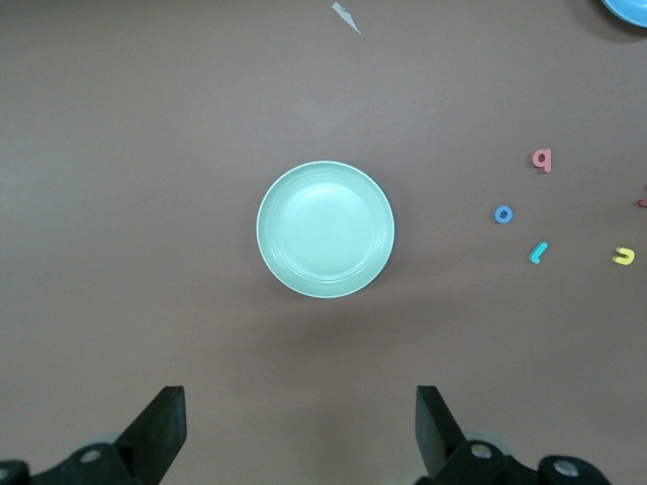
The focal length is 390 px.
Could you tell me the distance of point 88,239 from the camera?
602mm

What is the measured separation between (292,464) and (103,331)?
378 millimetres

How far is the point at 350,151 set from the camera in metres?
0.564

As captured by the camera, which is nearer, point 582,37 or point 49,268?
point 582,37

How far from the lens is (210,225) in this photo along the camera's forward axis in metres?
0.590

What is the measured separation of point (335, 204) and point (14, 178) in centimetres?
48.9

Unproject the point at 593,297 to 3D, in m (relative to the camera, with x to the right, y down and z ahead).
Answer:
(0.402, 0.076, 0.584)

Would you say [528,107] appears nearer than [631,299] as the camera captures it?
Yes

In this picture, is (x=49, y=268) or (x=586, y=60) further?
(x=49, y=268)

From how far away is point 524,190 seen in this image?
564 mm

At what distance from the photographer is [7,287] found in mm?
620

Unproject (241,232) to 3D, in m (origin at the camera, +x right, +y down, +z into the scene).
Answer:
(-0.129, -0.021, 0.590)

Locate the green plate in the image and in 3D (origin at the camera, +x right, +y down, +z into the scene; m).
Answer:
[326,229], at (-0.001, -0.025, 0.580)

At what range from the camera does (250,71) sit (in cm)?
55.1

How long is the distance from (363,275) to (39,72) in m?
0.554

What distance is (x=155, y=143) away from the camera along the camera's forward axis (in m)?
0.573

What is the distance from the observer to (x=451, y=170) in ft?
1.847

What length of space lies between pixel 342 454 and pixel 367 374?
148 millimetres
